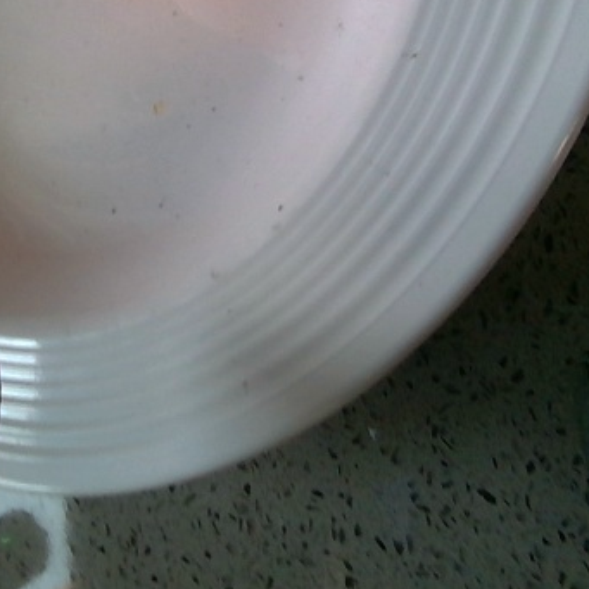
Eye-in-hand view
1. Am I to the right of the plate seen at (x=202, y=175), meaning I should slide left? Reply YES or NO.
YES.
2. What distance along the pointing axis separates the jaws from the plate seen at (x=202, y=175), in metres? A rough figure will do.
0.06m forward.
